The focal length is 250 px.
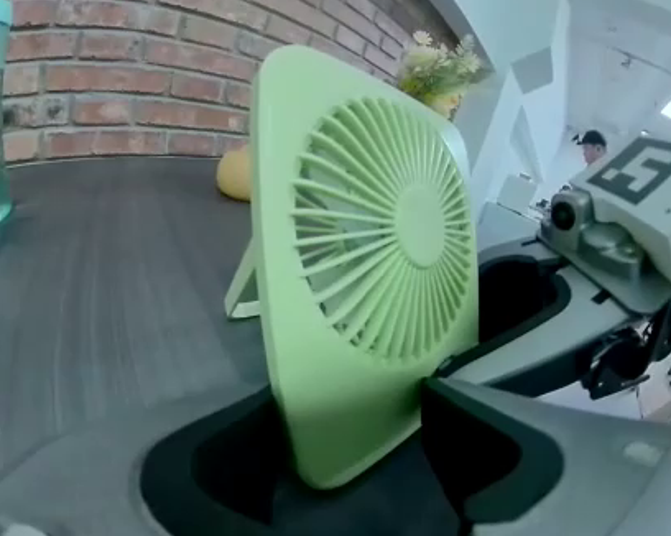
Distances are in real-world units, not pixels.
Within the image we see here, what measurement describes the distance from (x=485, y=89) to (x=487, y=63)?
136 millimetres

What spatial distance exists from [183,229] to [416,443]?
265 mm

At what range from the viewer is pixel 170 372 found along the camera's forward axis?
11.1 centimetres

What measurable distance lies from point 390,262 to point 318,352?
42 mm

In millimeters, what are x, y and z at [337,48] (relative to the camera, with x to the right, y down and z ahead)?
(-7, -595, 539)

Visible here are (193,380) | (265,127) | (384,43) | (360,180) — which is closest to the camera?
(265,127)

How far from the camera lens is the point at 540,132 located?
1.860 meters

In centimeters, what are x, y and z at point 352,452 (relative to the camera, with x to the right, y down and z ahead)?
(0.6, 7.8, 9.2)

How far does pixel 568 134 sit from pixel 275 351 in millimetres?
6304

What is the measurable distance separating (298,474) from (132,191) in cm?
36.8

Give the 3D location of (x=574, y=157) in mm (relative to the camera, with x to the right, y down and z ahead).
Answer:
(4727, -2215, 3387)

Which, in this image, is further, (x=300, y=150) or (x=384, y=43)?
(x=384, y=43)

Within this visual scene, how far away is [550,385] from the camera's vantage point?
3.13 inches

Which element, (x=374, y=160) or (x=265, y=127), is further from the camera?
(x=374, y=160)

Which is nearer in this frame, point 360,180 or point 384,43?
point 360,180

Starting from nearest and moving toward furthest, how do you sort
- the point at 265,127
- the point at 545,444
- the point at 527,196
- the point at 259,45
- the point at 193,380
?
the point at 545,444
the point at 265,127
the point at 193,380
the point at 259,45
the point at 527,196

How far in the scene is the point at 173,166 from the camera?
405 millimetres

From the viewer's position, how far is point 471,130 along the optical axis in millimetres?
1025

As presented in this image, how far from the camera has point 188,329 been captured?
0.137 metres

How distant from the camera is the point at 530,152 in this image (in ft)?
7.175

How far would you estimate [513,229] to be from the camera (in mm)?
1627

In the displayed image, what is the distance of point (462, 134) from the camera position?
105.8 cm

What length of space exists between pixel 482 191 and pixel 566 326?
150.7 centimetres
